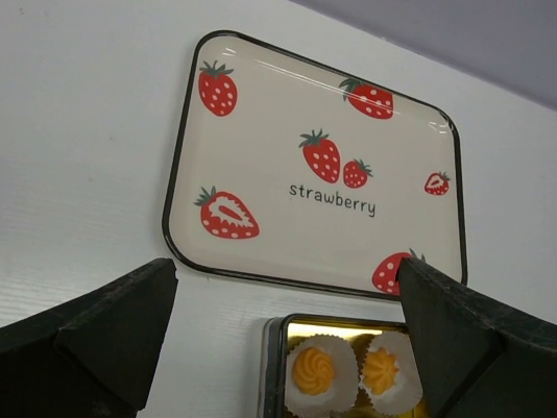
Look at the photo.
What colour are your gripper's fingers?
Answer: Black
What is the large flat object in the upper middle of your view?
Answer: A rectangular tray
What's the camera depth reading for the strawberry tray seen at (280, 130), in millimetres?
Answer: 451 mm.
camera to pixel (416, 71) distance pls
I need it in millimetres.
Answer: 565 mm.
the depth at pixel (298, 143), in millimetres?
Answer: 455 mm.
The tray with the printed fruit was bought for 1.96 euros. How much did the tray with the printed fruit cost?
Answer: It cost 1.96 euros.
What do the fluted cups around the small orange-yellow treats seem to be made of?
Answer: They seem to be made of thin white paper.
